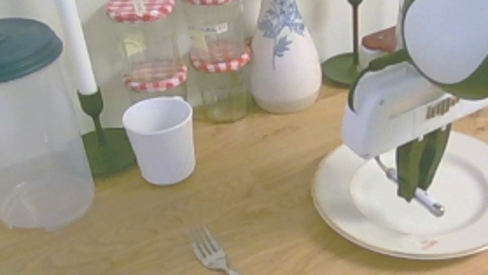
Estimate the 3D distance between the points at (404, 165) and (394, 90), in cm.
13.6
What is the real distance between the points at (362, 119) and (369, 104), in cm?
1.7
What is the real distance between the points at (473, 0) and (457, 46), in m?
0.031
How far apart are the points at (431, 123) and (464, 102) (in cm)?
4.3
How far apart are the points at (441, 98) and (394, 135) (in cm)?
5.9
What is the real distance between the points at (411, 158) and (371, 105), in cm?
12.0
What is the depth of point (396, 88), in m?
0.599
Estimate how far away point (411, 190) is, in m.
0.732
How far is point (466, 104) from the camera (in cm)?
67.9
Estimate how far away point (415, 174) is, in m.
0.711
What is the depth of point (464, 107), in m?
0.680
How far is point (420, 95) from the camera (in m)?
0.629
